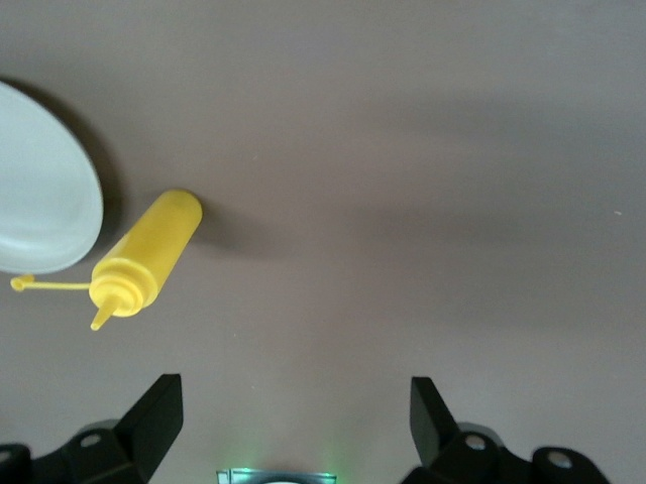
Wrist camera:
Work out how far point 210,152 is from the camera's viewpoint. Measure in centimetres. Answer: 37.8 cm
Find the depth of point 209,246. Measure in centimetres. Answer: 43.0 cm
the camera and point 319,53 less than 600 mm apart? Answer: yes
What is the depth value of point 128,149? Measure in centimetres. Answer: 37.8 cm
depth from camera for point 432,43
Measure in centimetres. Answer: 33.0 cm
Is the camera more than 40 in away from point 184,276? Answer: no
